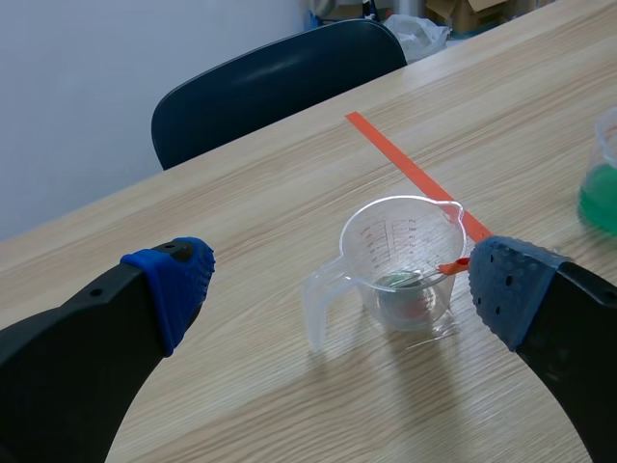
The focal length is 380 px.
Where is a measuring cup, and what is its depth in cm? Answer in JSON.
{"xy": [395, 241], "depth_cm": 34.3}
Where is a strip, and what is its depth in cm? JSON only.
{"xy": [476, 231], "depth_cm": 37.9}
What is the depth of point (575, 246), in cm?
34.3
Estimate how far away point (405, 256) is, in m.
0.355
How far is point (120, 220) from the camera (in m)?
0.523
